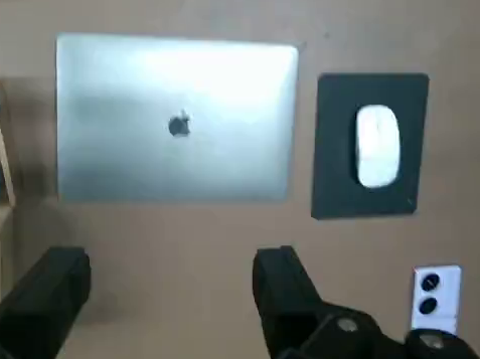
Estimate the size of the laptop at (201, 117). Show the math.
Real span ~ 30.7 cm
Endpoints: (57, 117), (293, 118)
Span in the image = sqrt((293 - 57)**2 + (118 - 117)**2) = 236 px
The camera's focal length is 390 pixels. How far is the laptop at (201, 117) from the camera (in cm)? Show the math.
Depth = focal length * real span / span in the image = 390 * 30.7 / 236 = 50.7 cm
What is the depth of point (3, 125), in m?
0.459
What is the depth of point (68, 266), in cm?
11.9
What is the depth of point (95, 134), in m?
0.496
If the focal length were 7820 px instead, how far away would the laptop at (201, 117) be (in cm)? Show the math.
Depth = focal length * real span / span in the image = 7820 * 30.7 / 236 = 1017.3 cm
